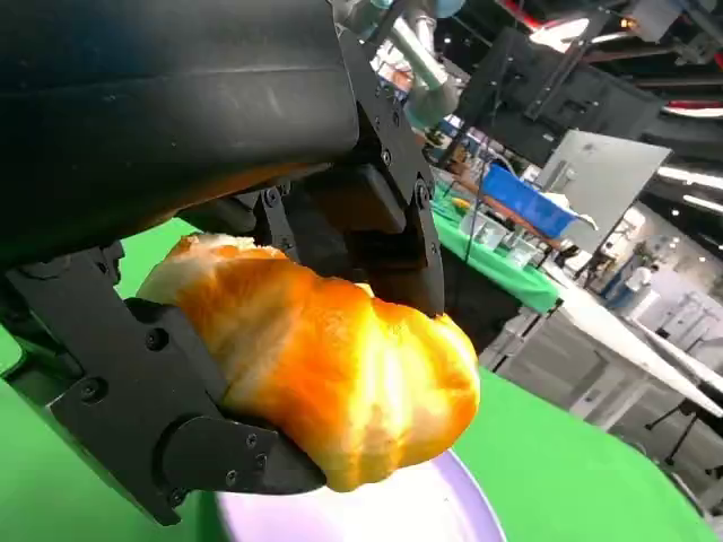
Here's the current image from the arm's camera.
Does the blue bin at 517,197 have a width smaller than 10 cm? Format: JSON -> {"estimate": true}
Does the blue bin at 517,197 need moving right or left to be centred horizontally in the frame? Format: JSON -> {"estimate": "left"}
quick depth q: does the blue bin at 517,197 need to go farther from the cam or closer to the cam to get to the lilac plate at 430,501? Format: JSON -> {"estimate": "closer"}
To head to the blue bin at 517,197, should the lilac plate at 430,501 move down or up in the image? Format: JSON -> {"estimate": "up"}
